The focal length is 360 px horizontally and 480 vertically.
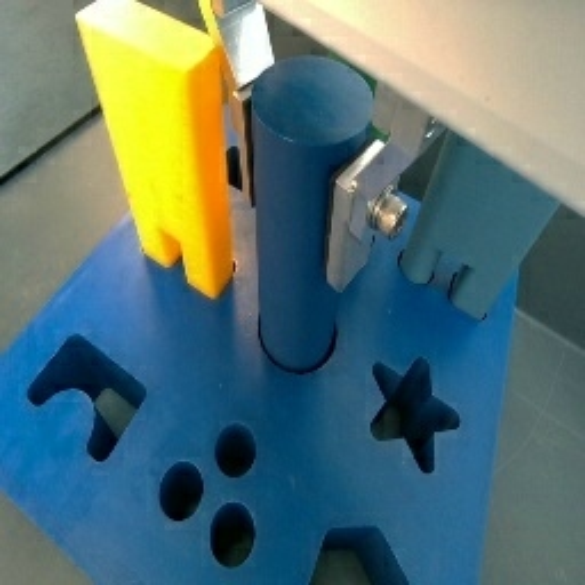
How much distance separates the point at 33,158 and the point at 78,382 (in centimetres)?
20.7

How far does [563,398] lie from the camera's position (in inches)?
9.52

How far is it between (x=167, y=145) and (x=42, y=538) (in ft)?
0.551

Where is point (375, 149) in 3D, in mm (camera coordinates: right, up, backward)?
(28, 34, -111)

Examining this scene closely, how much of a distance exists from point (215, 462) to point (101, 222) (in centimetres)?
19.8

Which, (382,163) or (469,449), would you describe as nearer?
(382,163)

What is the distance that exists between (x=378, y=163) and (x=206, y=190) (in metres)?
0.078

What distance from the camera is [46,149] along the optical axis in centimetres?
32.3

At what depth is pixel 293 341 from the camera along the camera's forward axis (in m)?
0.168

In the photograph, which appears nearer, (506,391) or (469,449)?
(469,449)

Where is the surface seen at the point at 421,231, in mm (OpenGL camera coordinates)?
(73, 25, -192)

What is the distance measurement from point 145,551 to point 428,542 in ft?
0.387

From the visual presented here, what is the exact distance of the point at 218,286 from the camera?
197mm

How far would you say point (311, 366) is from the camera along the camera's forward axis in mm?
185

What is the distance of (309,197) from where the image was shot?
0.392ft

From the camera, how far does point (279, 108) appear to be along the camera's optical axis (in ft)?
0.377

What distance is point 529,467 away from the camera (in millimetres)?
219

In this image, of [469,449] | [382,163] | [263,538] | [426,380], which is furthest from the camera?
[426,380]

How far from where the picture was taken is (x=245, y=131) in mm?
135

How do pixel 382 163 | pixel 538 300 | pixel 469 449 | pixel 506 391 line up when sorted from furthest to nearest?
1. pixel 538 300
2. pixel 506 391
3. pixel 469 449
4. pixel 382 163

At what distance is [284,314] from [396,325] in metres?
0.075

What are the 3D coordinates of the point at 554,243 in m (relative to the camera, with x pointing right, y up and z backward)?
(0.187, 0.026, -0.246)
